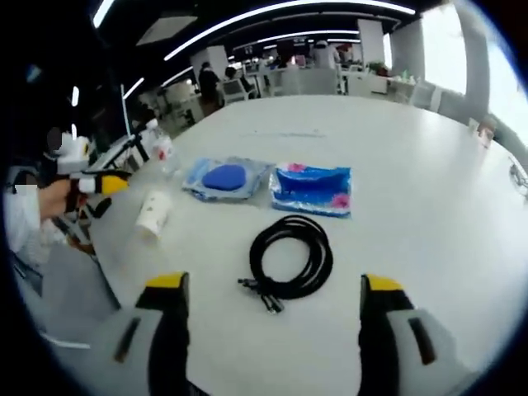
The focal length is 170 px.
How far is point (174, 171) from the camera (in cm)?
45.1
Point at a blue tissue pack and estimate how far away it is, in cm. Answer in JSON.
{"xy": [305, 189], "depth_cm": 28.4}
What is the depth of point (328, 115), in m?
0.557
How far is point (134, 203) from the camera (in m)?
0.404
